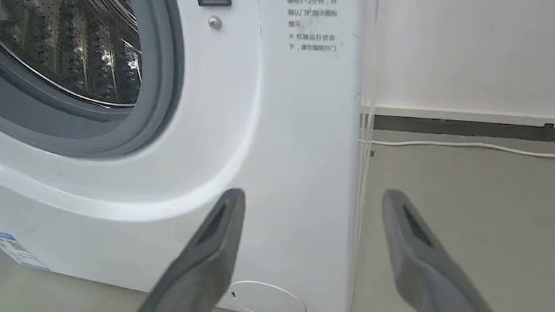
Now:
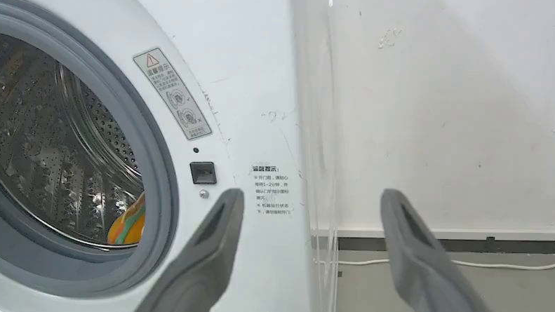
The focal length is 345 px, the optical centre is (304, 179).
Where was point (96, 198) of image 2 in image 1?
[105, 55]
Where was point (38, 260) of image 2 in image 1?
[38, 117]
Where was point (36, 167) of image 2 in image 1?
[31, 15]
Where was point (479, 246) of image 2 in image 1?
[533, 133]
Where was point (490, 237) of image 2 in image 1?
[549, 124]
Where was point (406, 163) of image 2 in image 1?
[467, 27]
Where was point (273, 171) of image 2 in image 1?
out of view
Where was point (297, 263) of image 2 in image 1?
[338, 124]
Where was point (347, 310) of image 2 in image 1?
[377, 191]
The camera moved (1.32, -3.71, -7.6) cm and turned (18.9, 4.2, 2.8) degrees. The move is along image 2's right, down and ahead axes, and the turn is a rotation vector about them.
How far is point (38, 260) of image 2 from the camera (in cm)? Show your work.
Same point in image 1: (38, 117)
Lens distortion: too large to triangulate
Depth by eye ~ 44.4 cm
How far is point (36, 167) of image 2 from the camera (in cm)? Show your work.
Same point in image 1: (31, 15)
Lens distortion: too large to triangulate
Depth by eye ~ 55.5 cm
